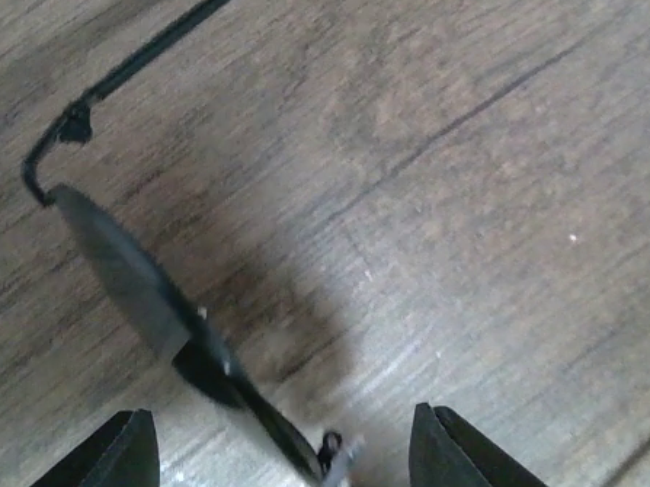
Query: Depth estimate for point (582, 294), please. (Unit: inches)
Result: 5.1 inches
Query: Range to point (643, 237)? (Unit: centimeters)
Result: 13.1 centimeters
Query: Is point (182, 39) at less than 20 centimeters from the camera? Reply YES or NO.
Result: YES
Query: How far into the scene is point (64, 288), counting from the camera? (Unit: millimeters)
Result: 100 millimeters
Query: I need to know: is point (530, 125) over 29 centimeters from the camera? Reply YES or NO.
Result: NO
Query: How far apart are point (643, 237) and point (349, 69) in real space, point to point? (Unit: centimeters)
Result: 7.7 centimeters
